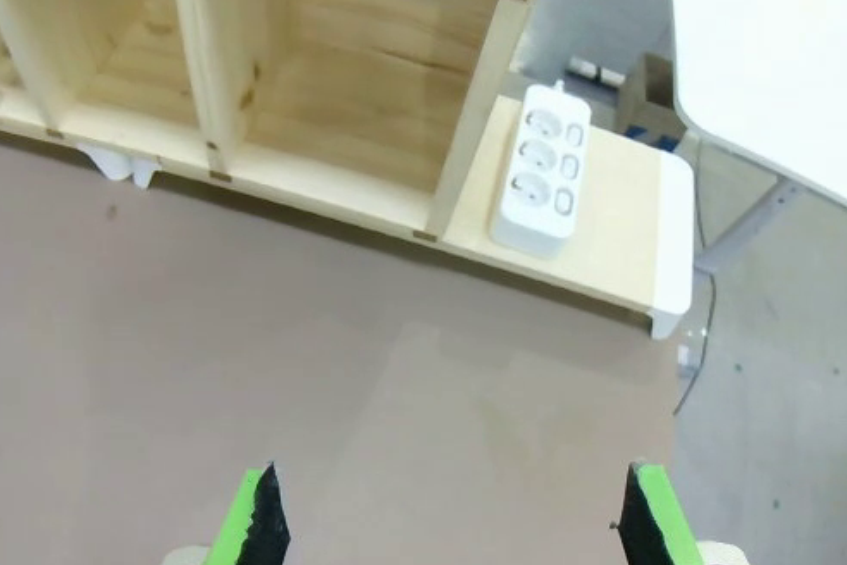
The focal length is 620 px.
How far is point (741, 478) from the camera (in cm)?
153.2
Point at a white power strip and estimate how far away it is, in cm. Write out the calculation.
Pixel: (541, 171)
Endpoints: (510, 160), (582, 177)
Size in pixels = sqrt((582 - 510)**2 + (177 - 160)**2) = 74 px
Real size ~ 7.0 cm
Distance = focal length * real size / size in pixels = 620 * 7.0 / 74 = 58.6 cm
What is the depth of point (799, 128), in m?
0.83
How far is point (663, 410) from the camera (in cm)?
58.1
